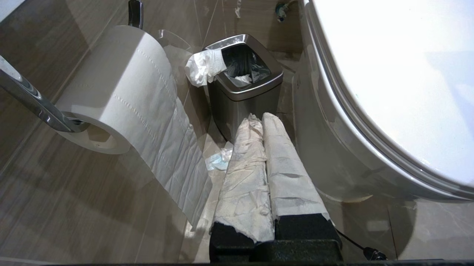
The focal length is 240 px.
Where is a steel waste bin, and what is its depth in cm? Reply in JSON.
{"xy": [244, 92], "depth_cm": 60.7}
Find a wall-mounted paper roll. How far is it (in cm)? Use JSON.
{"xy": [119, 92], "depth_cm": 16.7}
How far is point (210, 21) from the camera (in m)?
0.74
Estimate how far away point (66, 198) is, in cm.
25.4
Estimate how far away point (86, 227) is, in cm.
29.2
